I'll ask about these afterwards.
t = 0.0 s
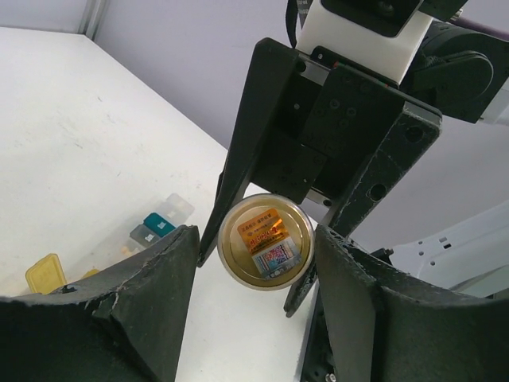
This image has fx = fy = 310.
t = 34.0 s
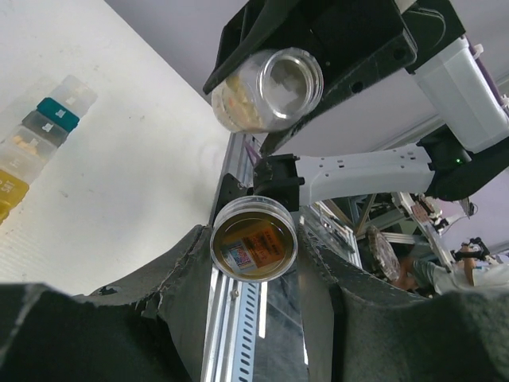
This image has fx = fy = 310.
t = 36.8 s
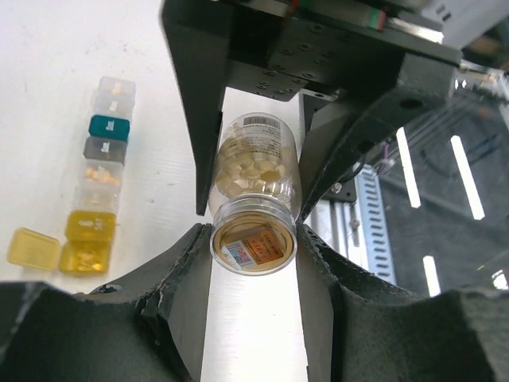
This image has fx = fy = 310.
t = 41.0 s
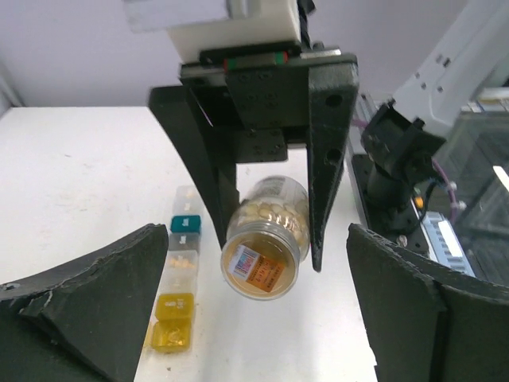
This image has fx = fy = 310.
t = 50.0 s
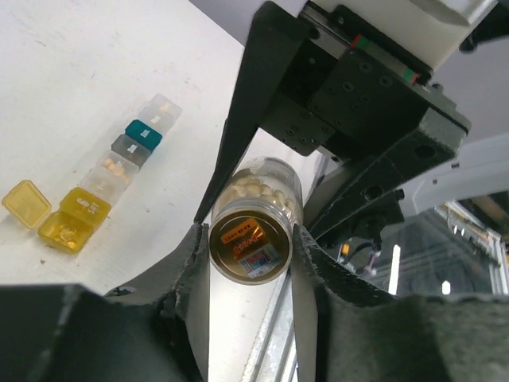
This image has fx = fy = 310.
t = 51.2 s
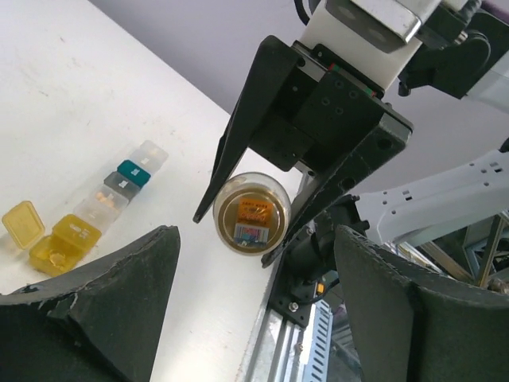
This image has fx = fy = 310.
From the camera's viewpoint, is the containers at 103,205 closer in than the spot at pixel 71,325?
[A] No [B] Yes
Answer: A
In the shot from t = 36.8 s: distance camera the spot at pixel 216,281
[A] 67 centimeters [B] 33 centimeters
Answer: B
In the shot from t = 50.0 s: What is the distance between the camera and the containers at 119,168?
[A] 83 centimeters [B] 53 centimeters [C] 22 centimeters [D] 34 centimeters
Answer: D
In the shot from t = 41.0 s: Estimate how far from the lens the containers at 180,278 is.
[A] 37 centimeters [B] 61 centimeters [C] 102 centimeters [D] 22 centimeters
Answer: A
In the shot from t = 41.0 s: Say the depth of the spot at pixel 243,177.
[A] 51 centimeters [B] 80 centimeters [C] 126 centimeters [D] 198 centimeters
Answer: A
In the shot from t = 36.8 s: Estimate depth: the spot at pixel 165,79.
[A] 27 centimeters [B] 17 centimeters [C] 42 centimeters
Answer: C
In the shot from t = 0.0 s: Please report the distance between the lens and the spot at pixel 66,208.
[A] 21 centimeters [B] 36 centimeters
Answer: B
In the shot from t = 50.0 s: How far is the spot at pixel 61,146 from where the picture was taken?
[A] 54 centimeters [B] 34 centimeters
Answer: B
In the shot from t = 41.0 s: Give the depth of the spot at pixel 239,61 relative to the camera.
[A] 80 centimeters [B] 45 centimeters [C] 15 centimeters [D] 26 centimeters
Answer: C
